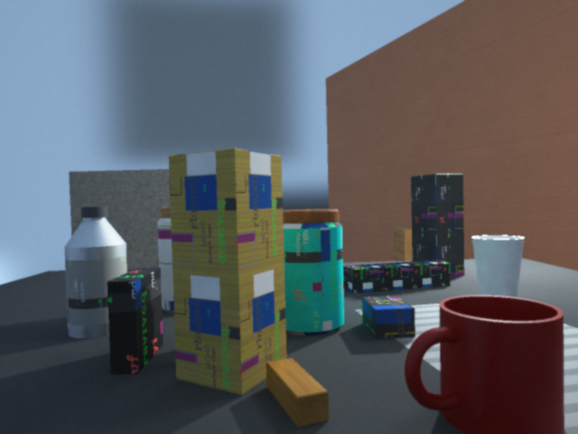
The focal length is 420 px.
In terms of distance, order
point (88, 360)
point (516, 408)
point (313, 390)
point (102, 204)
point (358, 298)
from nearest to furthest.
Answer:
point (516, 408)
point (313, 390)
point (88, 360)
point (358, 298)
point (102, 204)

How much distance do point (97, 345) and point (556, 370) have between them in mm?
433

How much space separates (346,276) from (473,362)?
0.459 metres

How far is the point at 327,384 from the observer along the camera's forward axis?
0.353 metres

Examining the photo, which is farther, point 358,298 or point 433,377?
point 358,298

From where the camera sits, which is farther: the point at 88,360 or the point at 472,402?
the point at 88,360

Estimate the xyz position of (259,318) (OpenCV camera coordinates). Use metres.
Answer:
(-0.025, 0.086, 0.358)

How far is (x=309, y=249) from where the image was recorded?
1.560 ft

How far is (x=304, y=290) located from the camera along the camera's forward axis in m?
0.477

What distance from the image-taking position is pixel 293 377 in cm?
31.8

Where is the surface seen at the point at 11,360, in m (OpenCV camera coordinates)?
(-0.282, 0.145, 0.431)

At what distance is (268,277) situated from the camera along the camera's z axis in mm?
371

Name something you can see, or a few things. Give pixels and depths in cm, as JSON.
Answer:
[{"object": "cup", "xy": [498, 264], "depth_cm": 59.7}, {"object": "box", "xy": [388, 317], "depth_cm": 46.5}]

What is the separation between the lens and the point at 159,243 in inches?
23.90

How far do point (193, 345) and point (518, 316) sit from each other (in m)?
0.258

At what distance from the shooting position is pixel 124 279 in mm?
387

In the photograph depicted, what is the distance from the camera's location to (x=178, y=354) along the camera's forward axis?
0.369m

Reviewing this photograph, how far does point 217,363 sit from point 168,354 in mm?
110
